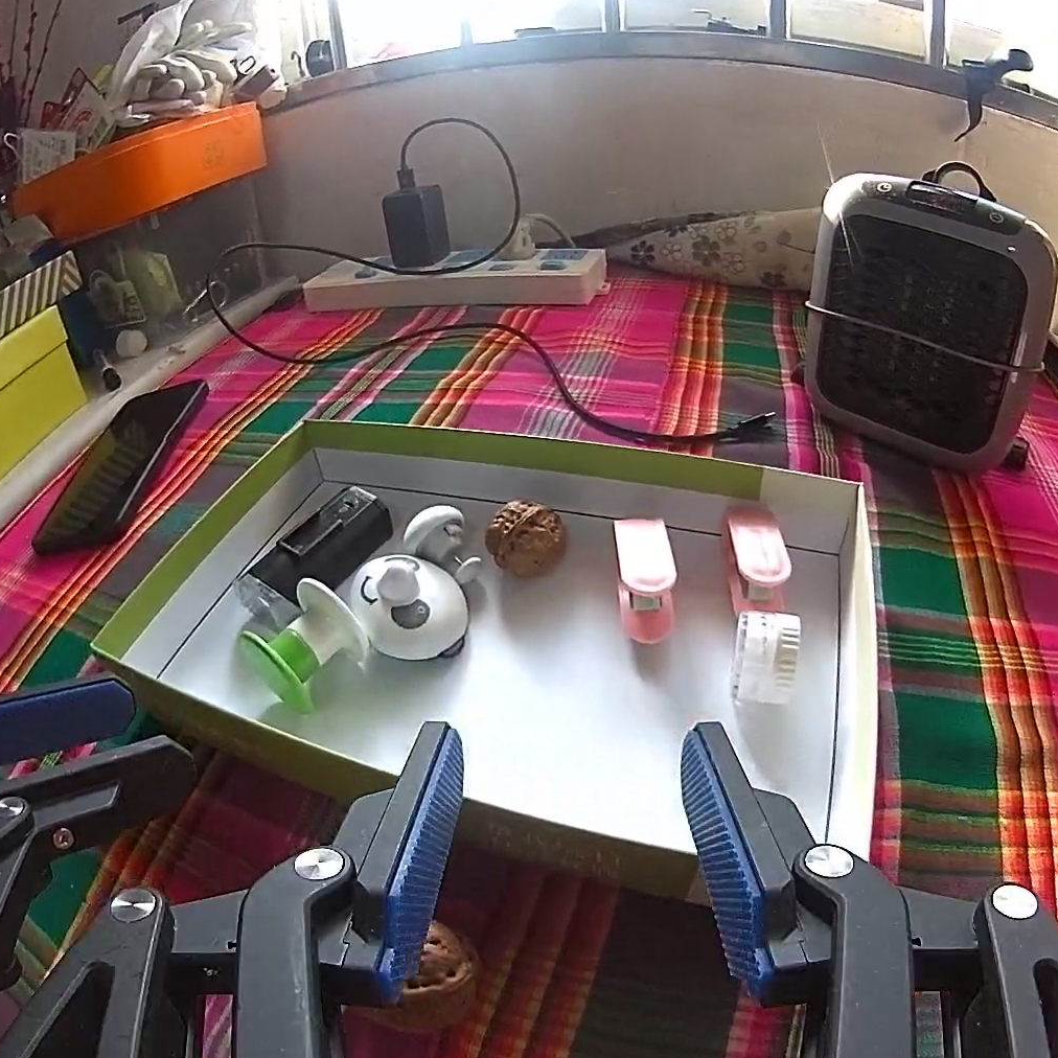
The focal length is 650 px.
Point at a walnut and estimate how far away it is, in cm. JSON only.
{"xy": [525, 534], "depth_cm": 22.5}
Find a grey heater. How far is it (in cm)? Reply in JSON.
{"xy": [927, 317], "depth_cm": 23.8}
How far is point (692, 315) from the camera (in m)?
0.431
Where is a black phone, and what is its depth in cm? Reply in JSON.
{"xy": [125, 461], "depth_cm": 32.1}
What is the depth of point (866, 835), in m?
0.125
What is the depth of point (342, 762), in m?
0.149
